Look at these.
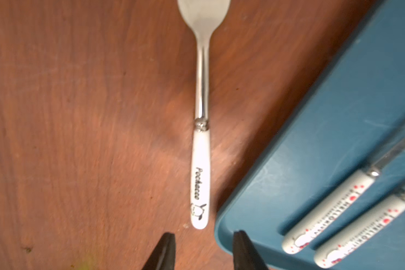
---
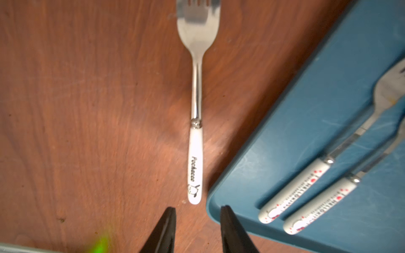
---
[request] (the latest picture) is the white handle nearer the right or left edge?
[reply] right
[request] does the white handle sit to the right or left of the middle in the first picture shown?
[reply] right
